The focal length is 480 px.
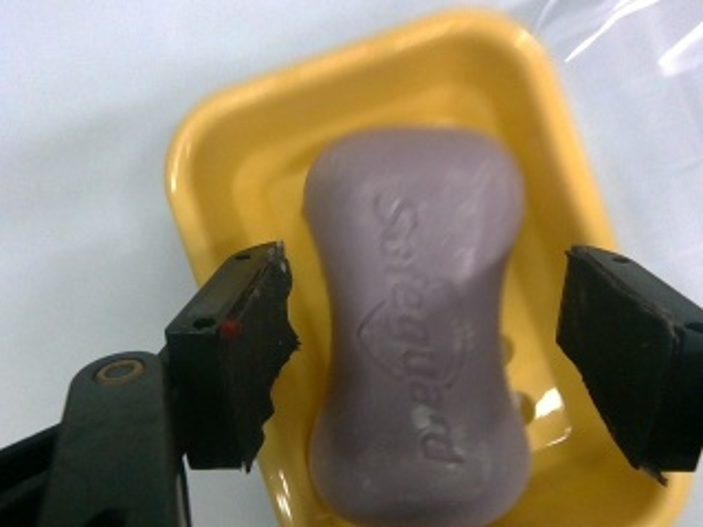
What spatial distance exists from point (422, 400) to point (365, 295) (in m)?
0.027

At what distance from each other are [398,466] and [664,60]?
0.463 feet

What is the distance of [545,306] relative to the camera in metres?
0.139

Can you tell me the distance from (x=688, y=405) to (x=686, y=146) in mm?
106

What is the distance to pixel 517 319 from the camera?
0.141m

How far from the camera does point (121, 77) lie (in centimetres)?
15.4

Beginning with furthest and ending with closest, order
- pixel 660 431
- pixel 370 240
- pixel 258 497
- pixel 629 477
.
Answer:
pixel 258 497, pixel 629 477, pixel 370 240, pixel 660 431

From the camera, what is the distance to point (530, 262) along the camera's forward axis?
5.46 inches

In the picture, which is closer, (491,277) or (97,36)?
(491,277)

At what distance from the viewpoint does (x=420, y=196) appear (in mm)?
104

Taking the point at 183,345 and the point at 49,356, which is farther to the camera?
the point at 49,356

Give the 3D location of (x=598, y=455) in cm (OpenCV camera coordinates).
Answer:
(7.1, 5.6, 13.2)

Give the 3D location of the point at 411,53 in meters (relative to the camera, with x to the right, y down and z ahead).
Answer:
(0.015, -0.052, 0.117)

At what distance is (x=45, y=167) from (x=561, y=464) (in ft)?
0.600

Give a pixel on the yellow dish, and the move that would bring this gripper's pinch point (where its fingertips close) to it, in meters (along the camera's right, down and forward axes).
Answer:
(244,143), offset (-0.046, -0.040, 0.018)

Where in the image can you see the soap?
(416,328)

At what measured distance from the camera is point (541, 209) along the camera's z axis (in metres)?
0.130

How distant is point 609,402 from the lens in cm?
7.9

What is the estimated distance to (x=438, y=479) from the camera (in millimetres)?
101
